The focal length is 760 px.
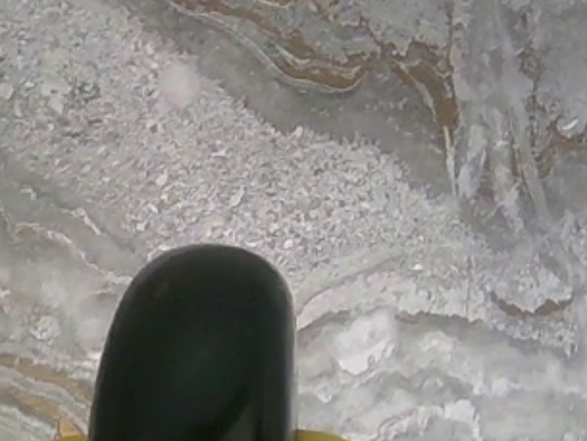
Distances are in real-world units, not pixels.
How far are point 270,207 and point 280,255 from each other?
1.4cm

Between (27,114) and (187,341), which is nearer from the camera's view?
(187,341)

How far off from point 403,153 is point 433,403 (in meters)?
0.078

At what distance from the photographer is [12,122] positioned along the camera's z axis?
0.174 meters

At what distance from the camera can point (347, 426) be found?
0.732 feet

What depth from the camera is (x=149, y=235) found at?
0.631ft

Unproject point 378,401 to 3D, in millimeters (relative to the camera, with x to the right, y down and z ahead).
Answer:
(24, 53, 231)

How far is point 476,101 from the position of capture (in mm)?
267

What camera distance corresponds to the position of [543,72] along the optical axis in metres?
0.290

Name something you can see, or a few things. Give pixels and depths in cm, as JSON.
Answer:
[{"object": "round black puck", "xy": [191, 366], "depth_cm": 6.3}]

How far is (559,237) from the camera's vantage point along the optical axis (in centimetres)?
28.4

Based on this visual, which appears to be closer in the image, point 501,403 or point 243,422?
point 243,422

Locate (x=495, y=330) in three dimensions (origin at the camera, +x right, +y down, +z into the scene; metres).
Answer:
(0.064, 0.035, 0.261)

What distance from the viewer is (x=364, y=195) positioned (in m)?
0.235

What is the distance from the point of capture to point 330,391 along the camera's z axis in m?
0.221

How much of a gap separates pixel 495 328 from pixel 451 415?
0.034 m

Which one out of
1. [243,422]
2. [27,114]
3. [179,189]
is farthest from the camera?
[179,189]
